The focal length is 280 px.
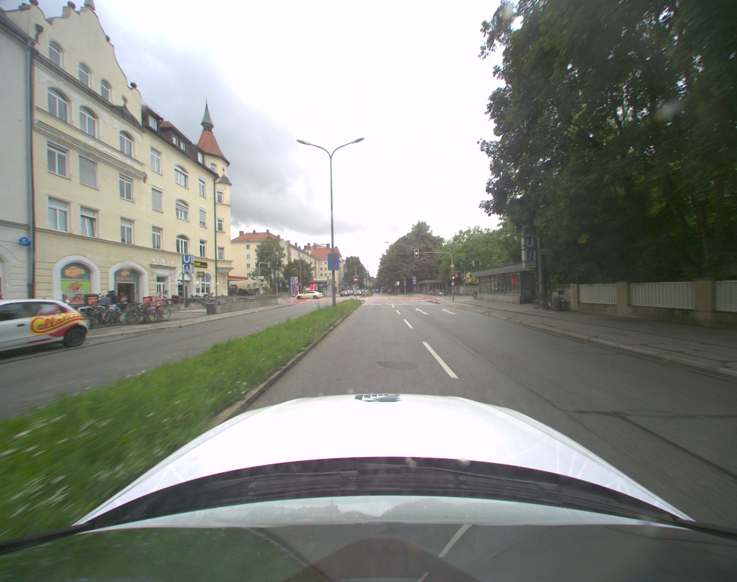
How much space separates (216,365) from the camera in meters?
4.37

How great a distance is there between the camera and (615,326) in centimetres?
942

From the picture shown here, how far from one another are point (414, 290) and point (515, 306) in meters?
55.9

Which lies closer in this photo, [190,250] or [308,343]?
[308,343]

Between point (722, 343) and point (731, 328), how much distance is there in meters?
2.79

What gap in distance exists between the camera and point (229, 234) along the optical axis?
34.7 m

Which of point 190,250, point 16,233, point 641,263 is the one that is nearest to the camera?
point 641,263

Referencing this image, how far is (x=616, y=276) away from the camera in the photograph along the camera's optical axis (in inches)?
470

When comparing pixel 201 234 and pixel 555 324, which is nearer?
pixel 555 324

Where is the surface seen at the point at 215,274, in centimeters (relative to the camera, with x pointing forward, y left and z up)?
(3359, 1922, 182)

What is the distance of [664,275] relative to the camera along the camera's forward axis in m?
9.98

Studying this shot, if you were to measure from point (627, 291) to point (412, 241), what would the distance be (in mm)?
63443

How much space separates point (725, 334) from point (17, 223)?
30406mm

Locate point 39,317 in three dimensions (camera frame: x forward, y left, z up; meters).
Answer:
(8.03, 9.74, -0.81)

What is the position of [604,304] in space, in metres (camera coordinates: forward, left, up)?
(12.61, -10.54, -0.67)

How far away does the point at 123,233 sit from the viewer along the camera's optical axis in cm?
2324

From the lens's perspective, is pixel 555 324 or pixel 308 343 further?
pixel 555 324

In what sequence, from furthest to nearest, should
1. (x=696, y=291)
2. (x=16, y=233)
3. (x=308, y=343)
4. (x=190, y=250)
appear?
1. (x=190, y=250)
2. (x=16, y=233)
3. (x=696, y=291)
4. (x=308, y=343)

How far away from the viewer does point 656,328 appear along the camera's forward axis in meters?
8.72

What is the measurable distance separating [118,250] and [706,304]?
32.6 meters

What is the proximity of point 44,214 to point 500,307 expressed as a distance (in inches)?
1146

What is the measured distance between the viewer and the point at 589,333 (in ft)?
29.0

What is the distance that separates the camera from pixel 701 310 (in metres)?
8.76
